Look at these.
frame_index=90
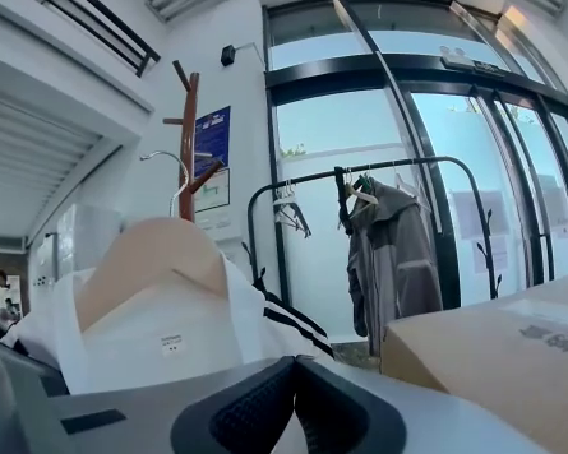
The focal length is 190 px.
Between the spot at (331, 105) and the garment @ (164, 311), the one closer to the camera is the garment @ (164, 311).
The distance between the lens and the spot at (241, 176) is 99.0 cm.
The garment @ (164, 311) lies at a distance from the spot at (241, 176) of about 92.5 cm.
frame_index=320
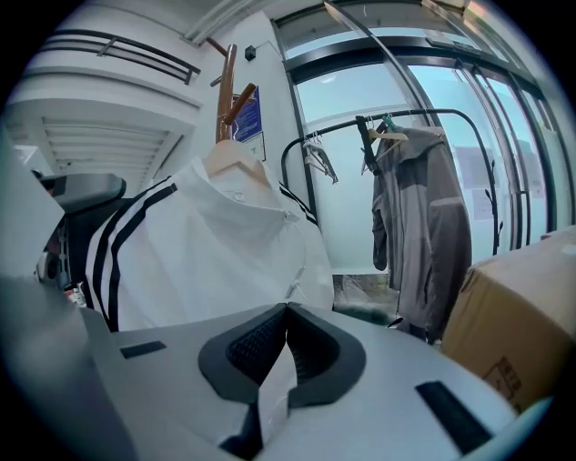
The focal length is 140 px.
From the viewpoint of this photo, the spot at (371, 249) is 86.8 cm away.
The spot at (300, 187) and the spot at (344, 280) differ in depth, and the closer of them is the spot at (300, 187).
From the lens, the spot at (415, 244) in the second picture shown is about 40.9 cm away.
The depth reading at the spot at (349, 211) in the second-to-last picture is 81.8 cm.
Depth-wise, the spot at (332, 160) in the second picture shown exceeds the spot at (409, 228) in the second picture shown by 46.8 cm.
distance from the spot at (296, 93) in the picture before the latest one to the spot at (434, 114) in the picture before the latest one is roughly 107.7 cm
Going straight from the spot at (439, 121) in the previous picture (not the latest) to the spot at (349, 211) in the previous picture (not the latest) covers 116.2 cm.
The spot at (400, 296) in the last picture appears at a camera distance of 48.3 cm.
